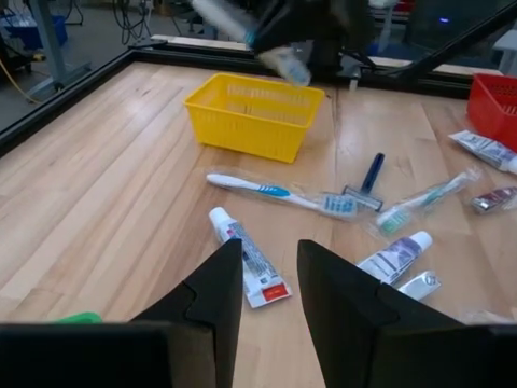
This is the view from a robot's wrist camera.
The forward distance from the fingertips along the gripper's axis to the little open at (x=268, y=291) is 0.131 m.
